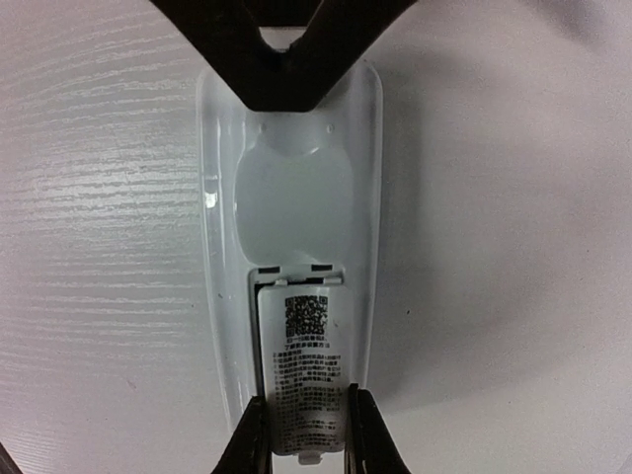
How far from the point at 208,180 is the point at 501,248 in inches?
4.32

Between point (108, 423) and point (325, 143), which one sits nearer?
point (325, 143)

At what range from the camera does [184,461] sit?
129 millimetres

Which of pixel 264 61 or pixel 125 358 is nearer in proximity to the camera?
pixel 264 61

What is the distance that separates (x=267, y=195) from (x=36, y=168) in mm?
81

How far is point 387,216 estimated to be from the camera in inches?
4.26

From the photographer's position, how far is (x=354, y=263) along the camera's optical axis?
0.092m

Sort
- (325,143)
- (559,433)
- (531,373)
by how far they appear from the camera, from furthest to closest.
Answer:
1. (559,433)
2. (531,373)
3. (325,143)

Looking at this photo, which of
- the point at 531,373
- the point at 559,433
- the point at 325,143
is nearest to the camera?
the point at 325,143

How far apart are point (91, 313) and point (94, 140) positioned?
6.0cm

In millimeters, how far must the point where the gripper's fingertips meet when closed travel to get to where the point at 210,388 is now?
45

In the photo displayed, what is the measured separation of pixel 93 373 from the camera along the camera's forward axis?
10.9cm

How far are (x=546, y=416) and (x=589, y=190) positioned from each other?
0.499 ft

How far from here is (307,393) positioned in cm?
8.6

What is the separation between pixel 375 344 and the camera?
0.122 m

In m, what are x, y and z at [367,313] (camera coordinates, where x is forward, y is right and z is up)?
(0.113, 0.020, -0.026)

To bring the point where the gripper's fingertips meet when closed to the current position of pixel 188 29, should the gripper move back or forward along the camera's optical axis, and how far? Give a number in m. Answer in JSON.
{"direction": "back", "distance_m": 0.048}

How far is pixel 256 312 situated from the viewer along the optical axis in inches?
3.49

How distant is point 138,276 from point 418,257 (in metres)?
0.095

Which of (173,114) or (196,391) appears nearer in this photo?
(173,114)

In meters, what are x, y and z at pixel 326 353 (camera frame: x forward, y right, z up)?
(0.085, 0.005, -0.030)

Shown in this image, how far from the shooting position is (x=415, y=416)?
0.457ft

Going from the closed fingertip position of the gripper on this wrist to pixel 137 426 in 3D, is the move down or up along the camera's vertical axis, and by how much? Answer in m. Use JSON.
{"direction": "down", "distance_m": 0.030}

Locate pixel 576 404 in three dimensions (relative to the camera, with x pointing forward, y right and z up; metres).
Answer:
(0.173, 0.195, -0.122)

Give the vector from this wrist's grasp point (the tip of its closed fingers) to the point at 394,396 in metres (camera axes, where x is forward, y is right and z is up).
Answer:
(0.039, 0.038, -0.016)

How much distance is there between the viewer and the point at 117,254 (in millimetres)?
98

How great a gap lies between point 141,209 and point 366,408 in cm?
8.6
